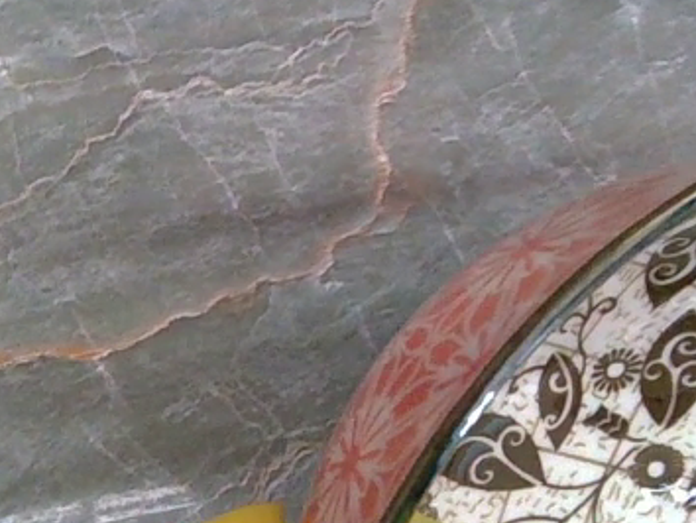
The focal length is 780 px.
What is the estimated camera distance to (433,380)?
0.07 m

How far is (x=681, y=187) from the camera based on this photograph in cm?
7.1

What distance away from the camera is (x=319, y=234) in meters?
0.14

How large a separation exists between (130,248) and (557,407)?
0.07 m

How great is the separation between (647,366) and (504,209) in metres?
0.04

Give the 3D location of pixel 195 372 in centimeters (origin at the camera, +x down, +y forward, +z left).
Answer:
(2.0, 13.6, 2.7)

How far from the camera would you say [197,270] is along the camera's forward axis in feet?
0.44

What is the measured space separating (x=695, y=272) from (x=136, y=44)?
95mm

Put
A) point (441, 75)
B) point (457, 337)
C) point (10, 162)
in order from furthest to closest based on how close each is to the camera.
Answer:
point (441, 75) > point (10, 162) > point (457, 337)

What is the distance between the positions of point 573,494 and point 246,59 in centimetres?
9.2

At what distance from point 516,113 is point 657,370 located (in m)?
0.05

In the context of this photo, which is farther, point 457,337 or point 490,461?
point 490,461

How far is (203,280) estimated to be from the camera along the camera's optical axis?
0.13m

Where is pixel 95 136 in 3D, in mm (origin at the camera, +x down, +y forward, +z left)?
(-21, 126, 42)

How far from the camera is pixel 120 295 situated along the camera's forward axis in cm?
13.0

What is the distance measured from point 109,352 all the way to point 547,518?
0.258ft

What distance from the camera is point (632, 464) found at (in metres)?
0.13

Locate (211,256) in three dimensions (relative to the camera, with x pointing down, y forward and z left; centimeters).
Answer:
(-0.1, 13.4, 2.4)

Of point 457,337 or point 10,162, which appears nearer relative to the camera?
point 457,337

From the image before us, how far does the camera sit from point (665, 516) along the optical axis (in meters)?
0.14

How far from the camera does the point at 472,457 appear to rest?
0.12 meters

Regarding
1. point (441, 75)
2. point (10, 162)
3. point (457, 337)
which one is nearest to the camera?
point (457, 337)

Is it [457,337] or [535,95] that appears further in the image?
[535,95]
